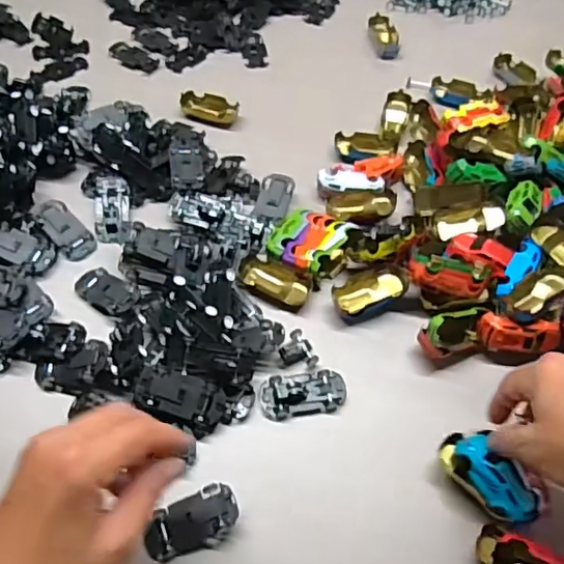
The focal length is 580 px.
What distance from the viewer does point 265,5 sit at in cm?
75.0

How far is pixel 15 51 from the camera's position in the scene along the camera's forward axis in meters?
0.700

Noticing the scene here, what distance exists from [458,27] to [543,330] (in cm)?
47.0

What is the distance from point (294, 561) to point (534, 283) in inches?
11.51

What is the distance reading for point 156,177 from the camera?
22.14 inches

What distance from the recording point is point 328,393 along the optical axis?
0.446 meters

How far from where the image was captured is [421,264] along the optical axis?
47.6cm

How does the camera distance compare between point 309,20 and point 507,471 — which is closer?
point 507,471

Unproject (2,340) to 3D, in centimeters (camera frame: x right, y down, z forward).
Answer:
(-21.7, 4.6, 44.2)

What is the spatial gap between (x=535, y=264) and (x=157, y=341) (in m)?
0.318

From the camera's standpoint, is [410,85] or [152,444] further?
[410,85]

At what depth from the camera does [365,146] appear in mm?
614

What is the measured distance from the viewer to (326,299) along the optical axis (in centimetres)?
50.2

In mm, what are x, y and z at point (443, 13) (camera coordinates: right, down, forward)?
(207, -345, 773)

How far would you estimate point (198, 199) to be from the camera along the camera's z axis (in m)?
0.536

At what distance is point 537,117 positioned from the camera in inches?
24.02

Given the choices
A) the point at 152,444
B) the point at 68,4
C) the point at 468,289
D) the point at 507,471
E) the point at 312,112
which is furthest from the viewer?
the point at 68,4

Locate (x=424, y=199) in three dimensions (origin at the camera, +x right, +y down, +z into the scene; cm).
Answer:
(13.4, -7.7, 55.7)

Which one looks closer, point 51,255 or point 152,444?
point 152,444

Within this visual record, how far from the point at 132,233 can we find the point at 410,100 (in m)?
0.342

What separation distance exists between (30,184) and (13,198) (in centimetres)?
2.3

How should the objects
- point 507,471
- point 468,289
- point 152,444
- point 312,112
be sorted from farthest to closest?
1. point 312,112
2. point 468,289
3. point 507,471
4. point 152,444

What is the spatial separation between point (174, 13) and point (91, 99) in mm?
181
